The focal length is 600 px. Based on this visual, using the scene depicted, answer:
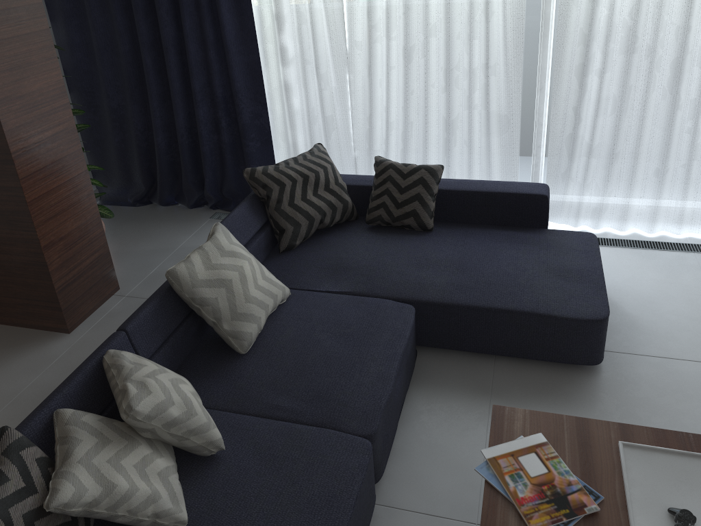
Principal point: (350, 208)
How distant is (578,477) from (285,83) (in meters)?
3.04

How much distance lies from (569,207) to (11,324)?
3.44m

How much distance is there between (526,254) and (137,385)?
78.5 inches

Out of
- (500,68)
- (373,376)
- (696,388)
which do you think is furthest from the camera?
(500,68)

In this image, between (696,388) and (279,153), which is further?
(279,153)

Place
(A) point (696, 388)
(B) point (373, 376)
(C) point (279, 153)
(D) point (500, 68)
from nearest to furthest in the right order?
(B) point (373, 376) → (A) point (696, 388) → (D) point (500, 68) → (C) point (279, 153)

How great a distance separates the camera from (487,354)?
2899 millimetres

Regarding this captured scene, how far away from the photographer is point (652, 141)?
3642 millimetres

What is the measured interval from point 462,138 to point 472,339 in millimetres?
1607

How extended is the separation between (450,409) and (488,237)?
104cm

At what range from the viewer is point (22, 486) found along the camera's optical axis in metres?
1.60

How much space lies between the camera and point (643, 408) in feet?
8.27

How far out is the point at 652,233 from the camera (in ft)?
12.5

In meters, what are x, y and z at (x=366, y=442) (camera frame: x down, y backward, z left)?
(0.80, -2.08, -0.06)

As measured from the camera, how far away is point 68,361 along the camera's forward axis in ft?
10.1

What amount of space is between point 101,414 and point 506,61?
2.90m

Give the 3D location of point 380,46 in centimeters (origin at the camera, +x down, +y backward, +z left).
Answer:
(-105, -390, -20)

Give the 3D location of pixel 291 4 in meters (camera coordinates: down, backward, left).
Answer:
(-1.34, -3.95, 0.38)

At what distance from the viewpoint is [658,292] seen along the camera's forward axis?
3.27m

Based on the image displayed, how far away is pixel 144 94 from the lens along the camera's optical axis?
4.47 meters

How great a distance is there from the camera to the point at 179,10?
4.13 m

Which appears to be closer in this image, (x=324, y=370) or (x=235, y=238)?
(x=324, y=370)
